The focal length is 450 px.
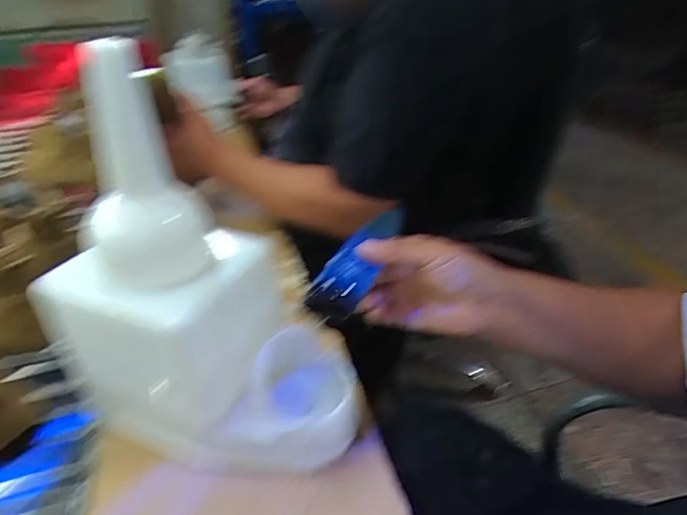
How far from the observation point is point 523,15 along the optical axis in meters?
1.18

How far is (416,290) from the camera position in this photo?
1.213 feet

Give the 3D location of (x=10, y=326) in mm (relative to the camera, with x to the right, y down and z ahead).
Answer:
(-406, 85, 553)

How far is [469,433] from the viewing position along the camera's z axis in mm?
605

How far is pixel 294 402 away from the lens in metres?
0.40

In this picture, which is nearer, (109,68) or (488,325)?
(109,68)

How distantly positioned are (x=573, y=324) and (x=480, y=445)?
0.959 ft

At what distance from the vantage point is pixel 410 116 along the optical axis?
0.93 metres

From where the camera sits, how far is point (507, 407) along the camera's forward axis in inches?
50.37

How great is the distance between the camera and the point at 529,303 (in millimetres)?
350

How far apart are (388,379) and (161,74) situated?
96.4cm

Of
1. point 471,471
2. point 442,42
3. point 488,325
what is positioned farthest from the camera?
point 442,42

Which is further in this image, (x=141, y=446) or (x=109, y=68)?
(x=141, y=446)

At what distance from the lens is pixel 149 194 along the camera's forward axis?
0.36m

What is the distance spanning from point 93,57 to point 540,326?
367 millimetres

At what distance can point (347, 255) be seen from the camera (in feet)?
1.09

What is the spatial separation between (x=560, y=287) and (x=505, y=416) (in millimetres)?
1036

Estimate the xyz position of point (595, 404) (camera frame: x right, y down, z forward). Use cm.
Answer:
(28.9, 16.8, 50.8)

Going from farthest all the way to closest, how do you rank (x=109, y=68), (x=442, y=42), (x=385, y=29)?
(x=442, y=42)
(x=385, y=29)
(x=109, y=68)

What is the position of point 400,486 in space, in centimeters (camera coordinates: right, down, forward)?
(4.8, 19.0, 37.0)

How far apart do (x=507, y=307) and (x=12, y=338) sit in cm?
58.2

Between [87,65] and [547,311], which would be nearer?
[87,65]

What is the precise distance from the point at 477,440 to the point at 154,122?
20.94 inches
